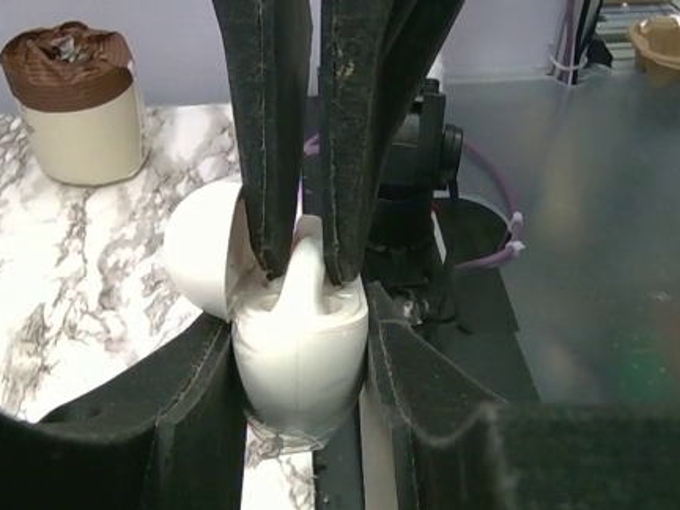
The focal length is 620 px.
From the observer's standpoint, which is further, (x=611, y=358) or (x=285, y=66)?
(x=611, y=358)

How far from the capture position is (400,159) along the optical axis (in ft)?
1.398

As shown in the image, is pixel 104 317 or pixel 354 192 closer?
pixel 354 192

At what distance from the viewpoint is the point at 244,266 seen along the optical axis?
0.368 ft

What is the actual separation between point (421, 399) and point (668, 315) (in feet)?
1.499

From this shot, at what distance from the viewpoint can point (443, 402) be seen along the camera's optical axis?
0.082 m

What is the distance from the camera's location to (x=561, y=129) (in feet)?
2.154

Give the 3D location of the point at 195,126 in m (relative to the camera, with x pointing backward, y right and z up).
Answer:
(-0.666, -0.158, 0.141)

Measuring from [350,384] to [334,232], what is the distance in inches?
1.06

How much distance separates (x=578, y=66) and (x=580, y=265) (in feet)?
1.076

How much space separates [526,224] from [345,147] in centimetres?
47.4

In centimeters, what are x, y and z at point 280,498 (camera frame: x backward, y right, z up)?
(-37.3, -3.5, -14.4)

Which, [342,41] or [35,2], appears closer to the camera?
[342,41]

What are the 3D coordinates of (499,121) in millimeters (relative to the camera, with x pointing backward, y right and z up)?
(-669, 175, 146)

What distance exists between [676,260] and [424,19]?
46.2cm

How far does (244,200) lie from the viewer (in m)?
0.110

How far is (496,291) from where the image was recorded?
19.25 inches

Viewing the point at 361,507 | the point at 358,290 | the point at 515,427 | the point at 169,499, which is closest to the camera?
the point at 515,427

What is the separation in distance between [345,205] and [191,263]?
28mm

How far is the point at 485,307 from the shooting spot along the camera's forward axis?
477 millimetres

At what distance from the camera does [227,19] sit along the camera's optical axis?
98mm

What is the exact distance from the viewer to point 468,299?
0.484 meters

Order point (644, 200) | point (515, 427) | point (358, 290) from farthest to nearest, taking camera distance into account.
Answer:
1. point (644, 200)
2. point (358, 290)
3. point (515, 427)
